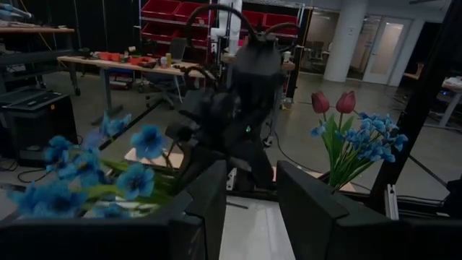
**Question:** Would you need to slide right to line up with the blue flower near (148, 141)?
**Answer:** Nope

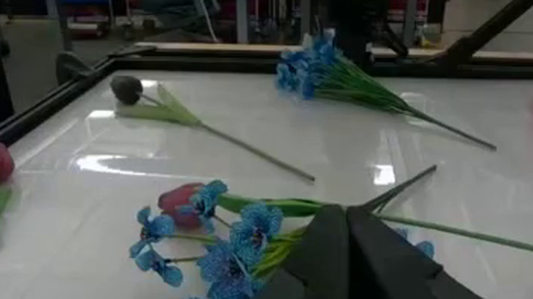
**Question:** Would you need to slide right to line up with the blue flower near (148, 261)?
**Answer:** Nope

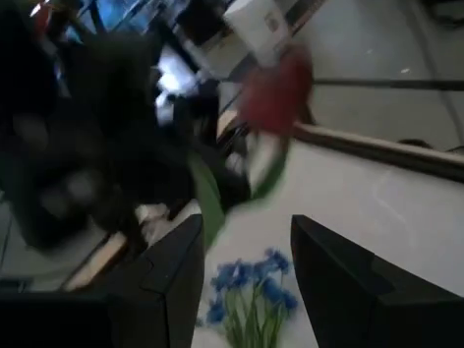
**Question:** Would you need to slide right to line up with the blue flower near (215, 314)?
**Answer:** Nope

